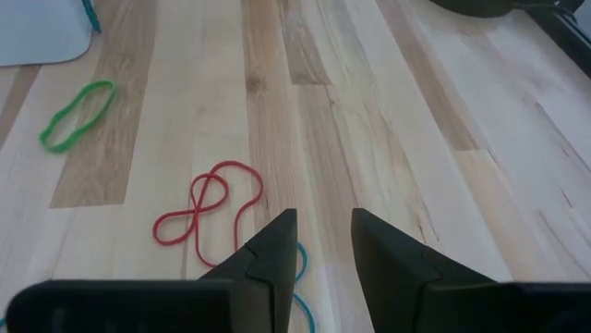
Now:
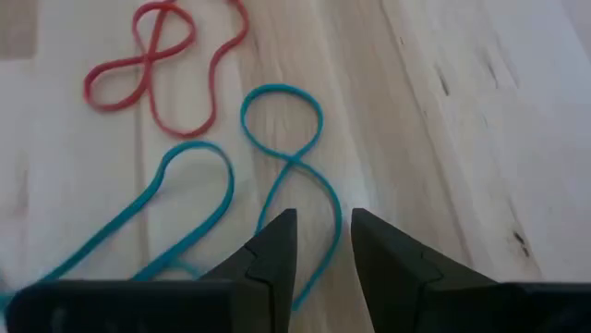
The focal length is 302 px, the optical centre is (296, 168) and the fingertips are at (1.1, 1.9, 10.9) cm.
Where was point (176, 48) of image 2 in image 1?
[215, 204]
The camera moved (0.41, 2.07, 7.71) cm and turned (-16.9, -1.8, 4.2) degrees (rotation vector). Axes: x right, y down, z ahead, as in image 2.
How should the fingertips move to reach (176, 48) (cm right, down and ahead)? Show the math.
In image 1: (215, 204)
Lens distortion: small
Corrected for the turn = (215, 204) rotated by (16.9, 1.8, -4.2) degrees = (224, 120)
Shift in y = 120 − 48 = 72 px
Pixels from centre = 120 − 168 = -48 px
Depth = (focal length × move down − pixels from centre × move ahead) ÷ shift = (302 × 2.07 − (-48) × 7.71) ÷ 72 = (625.14 − (-370.08)) ÷ 72 = 995.22 ÷ 72 = 13.8 cm
Right of the camera = (x − centre x) × depth ÷ focal length = (176 − 296) × 13.8 ÷ 302 = -5.5 cm
Down from the camera = (y − centre y) × depth ÷ focal length = (48 − 168) × 13.8 ÷ 302 = -5.5 cm
From the fingertips = (right, down, depth) − fingertips = (-5.5, -5.5, 13.8) − (1.1, 1.9, 10.9) = (-6.6, -7.4, 2.9) cm
Is that point where the fingertips would close? no
